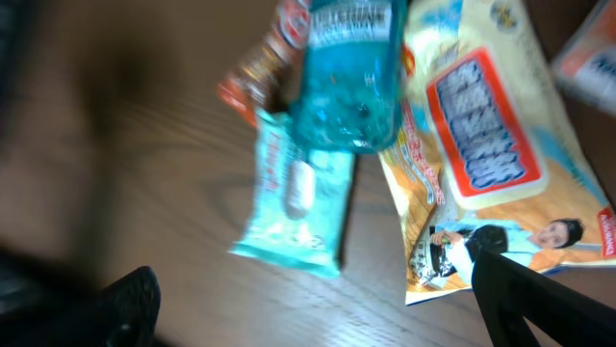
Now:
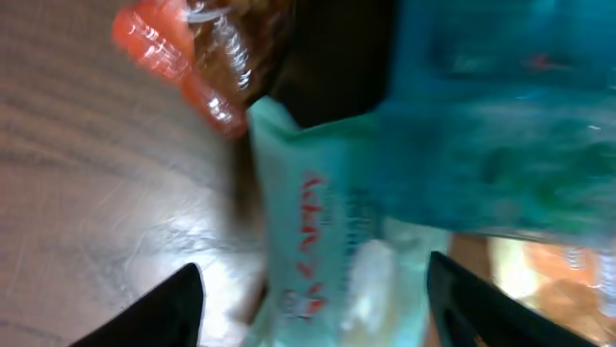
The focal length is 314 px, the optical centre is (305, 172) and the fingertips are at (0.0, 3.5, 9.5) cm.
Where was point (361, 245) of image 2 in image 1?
[295, 162]
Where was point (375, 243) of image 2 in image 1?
[302, 162]
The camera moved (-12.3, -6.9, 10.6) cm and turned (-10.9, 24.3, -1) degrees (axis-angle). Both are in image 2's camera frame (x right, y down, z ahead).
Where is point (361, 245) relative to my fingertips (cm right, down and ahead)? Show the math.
Same point in image 1: (295, 162)
Lens distortion: small
With the camera's turn undone = (295, 162) rotated by (10.9, -24.3, 1) degrees = (149, 94)
Disparity in x = 149 - 361 = -212 px
Pixels from centre = 149 - 305 = -156 px
Depth = (focal length * move right - pixels from centre * move ahead) / disparity = (314 * (-12.3) - (-156) * 10.6) / (-212) = (-3862.2 - (-1653.6)) / (-212) = -2208.6 / (-212) = 10.4 cm
Right of the camera = (x - centre x) * depth / focal length = (361 - 305) * 10.4 / 314 = 1.9 cm
Down from the camera = (y - centre y) * depth / focal length = (245 - 172) * 10.4 / 314 = 2.4 cm
Offset = (right, down, depth) - fingertips = (1.9, 2.4, 10.4) - (0.0, 3.5, 9.5) = (1.9, -1.1, 0.9) cm
Between the fingers? maybe
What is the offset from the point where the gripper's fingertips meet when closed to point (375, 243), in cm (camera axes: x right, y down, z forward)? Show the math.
Same point in image 1: (302, 162)
Lens distortion: small
With the camera's turn undone = (302, 162) rotated by (10.9, -24.3, 1) degrees = (158, 95)
Disparity in x = 158 - 375 = -217 px
Pixels from centre = 158 - 305 = -147 px
Depth = (focal length * move right - pixels from centre * move ahead) / disparity = (314 * (-12.3) - (-147) * 10.6) / (-217) = (-3862.2 - (-1558.2)) / (-217) = -2304 / (-217) = 10.6 cm
Right of the camera = (x - centre x) * depth / focal length = (375 - 305) * 10.6 / 314 = 2.4 cm
Down from the camera = (y - centre y) * depth / focal length = (243 - 172) * 10.6 / 314 = 2.4 cm
Offset = (right, down, depth) - fingertips = (2.4, 2.4, 10.6) - (0.0, 3.5, 9.5) = (2.4, -1.1, 1.1) cm
Between the fingers? maybe
